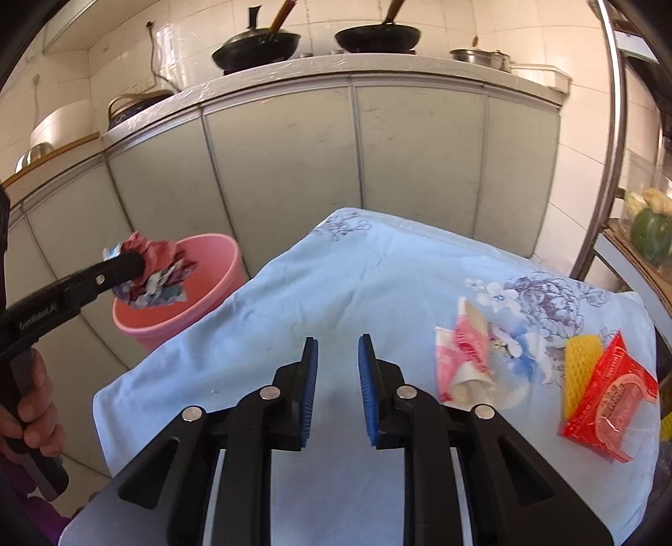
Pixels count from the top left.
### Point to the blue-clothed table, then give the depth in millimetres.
(294,294), 280 millimeters

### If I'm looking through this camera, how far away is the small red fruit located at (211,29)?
I can't find the small red fruit in this picture.

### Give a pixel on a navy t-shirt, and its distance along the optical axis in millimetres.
I don't see a navy t-shirt.

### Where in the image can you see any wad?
(158,269)

